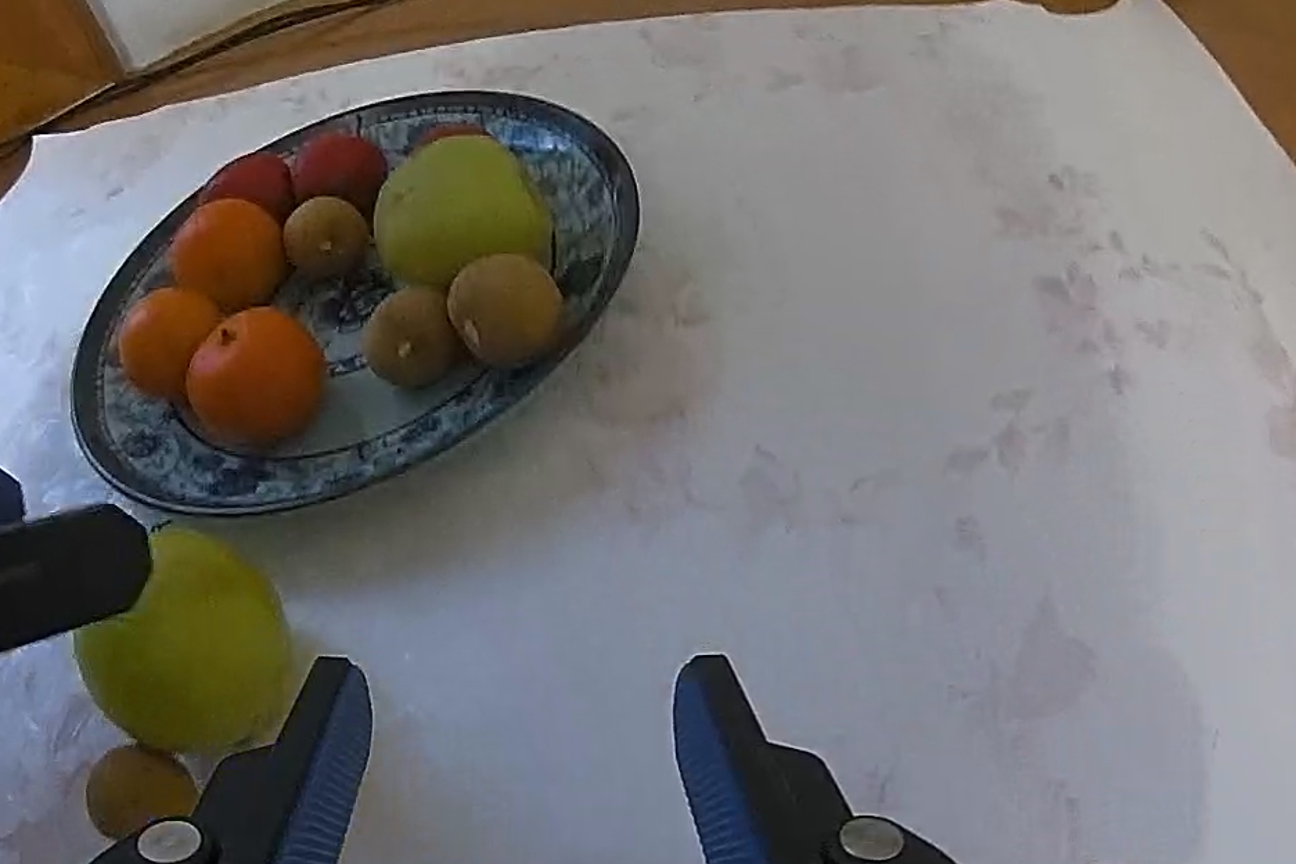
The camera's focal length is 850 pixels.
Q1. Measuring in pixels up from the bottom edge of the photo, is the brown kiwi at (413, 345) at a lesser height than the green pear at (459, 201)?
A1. yes

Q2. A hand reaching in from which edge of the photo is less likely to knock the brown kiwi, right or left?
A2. right

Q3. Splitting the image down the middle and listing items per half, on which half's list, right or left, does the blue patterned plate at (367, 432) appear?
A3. left

